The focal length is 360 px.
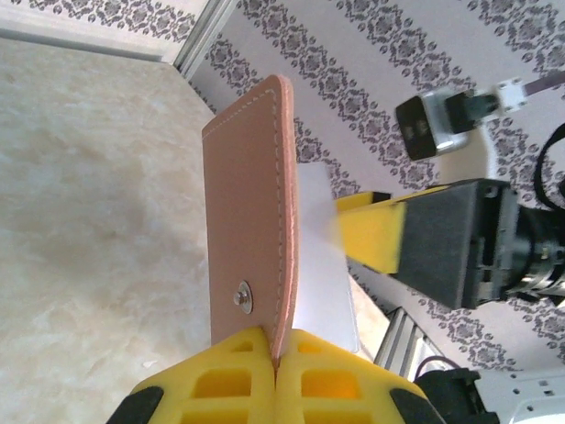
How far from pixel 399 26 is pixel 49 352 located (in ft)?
2.271

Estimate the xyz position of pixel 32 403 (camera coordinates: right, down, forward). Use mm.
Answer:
(-192, 147, 266)

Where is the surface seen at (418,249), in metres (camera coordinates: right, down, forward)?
(0.062, 0.017, 0.165)

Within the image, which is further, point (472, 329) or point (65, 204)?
point (472, 329)

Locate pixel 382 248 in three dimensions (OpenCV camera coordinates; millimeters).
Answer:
(46, 17, 167)

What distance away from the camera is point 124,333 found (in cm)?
34.6

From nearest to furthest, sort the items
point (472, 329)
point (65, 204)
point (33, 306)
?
point (33, 306)
point (65, 204)
point (472, 329)

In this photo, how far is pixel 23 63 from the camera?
49.0 centimetres

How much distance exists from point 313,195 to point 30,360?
0.276 metres

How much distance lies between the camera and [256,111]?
3.35 inches

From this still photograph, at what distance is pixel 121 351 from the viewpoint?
13.13 inches

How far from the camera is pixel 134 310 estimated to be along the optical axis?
0.368m

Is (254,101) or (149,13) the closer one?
(254,101)

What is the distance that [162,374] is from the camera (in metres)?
0.067

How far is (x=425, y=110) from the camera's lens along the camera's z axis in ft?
0.725

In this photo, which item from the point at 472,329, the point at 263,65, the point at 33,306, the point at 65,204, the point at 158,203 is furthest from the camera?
the point at 263,65

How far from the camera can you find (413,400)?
0.197 feet

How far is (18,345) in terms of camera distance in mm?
283

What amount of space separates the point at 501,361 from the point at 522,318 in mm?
99

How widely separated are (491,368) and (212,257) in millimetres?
782

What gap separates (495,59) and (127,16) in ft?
2.096

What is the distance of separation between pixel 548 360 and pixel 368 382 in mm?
789
